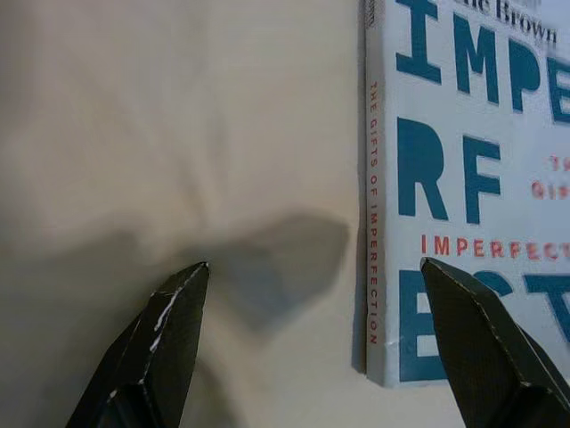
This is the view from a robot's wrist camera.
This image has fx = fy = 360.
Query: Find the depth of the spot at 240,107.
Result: 11.9 cm
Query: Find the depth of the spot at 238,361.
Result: 11.0 cm
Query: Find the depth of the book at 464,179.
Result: 14.0 cm
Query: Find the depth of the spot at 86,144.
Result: 9.6 cm
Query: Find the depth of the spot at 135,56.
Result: 10.3 cm
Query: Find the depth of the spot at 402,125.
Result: 13.1 cm
